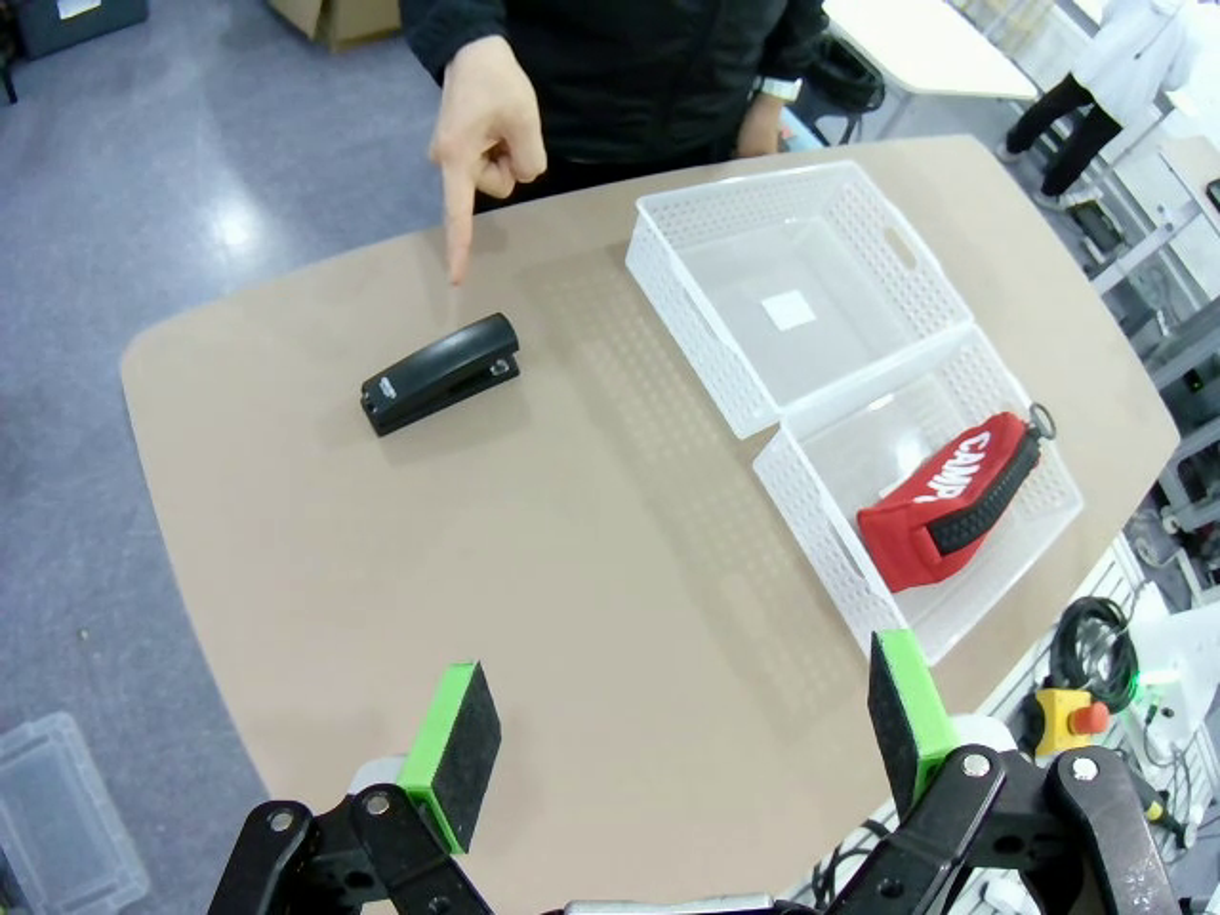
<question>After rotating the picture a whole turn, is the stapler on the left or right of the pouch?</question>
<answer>Left.</answer>
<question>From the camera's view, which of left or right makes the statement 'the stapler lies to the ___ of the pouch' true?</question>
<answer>Left.</answer>
